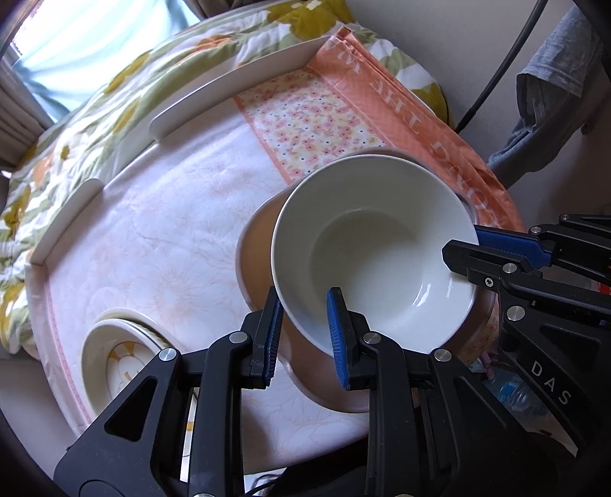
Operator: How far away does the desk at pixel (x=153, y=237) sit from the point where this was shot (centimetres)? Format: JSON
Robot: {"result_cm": 21.3}
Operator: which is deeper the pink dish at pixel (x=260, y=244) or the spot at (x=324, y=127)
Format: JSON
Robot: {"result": "spot at (x=324, y=127)"}
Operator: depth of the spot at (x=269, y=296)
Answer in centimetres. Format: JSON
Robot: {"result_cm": 10.2}
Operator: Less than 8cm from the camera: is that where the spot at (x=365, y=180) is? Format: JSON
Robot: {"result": false}
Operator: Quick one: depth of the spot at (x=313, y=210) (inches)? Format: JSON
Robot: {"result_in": 4.9}
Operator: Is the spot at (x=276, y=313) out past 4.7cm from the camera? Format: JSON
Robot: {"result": true}
